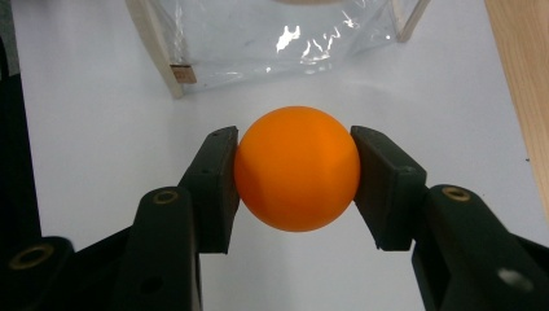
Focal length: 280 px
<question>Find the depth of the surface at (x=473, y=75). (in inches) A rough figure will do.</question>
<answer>About 11 in from the camera.</answer>
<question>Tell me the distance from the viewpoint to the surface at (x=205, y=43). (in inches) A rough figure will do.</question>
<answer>That's 12 in.</answer>
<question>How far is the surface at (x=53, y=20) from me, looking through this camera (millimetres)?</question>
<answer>Estimated at 301 mm.</answer>
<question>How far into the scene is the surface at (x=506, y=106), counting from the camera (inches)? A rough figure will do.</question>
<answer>Somewhere near 11 in.</answer>
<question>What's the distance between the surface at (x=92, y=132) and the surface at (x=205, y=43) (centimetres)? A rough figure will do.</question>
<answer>roughly 15 cm</answer>
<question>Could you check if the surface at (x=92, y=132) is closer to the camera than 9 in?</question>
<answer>no</answer>
